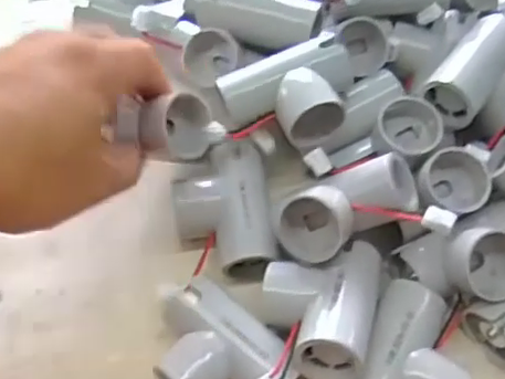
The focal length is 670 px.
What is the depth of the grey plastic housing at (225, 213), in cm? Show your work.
Opposite edges: (226, 140), (247, 265)
True size ≈ 7.2 cm
Apparent size = √((247 − 226)² + (265 − 140)²) = 127 px
Distance = focal length × true size / apparent size = 670 × 7.2 / 127 = 38.0 cm
